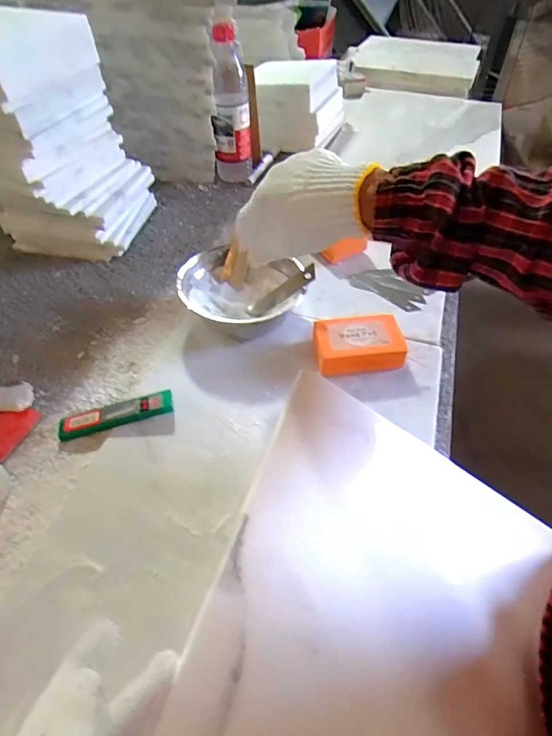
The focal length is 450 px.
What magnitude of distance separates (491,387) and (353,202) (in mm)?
1476

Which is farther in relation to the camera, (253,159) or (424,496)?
(253,159)

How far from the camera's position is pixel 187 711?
23.8 centimetres

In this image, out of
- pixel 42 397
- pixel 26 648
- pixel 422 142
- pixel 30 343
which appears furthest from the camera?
pixel 422 142

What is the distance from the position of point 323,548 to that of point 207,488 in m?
0.128

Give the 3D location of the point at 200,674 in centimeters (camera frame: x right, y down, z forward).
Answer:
(-4.1, 16.7, 24.8)

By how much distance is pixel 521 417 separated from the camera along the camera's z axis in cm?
162.7

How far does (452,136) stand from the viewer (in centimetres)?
98.8

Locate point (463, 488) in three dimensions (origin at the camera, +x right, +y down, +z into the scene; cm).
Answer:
(17.4, 11.2, 42.1)

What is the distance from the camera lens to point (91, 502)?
39.6cm

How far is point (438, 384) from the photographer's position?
490mm

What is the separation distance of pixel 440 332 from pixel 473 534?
23.3 centimetres

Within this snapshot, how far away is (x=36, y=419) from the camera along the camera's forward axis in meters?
0.467

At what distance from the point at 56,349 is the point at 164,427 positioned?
19.4 cm

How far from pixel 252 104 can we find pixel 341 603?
0.772m

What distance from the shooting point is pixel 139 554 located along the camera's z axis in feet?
1.196

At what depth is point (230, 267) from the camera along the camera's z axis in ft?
1.845

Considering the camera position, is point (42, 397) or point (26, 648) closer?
point (26, 648)

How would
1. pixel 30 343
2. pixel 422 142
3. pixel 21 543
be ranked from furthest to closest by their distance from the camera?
1. pixel 422 142
2. pixel 30 343
3. pixel 21 543

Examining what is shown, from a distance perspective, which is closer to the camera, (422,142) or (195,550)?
(195,550)

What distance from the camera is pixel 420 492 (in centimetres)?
39.6

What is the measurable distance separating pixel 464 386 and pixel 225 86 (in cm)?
130.4

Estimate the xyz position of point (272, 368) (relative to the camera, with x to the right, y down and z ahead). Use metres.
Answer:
(-0.004, 0.001, 0.498)
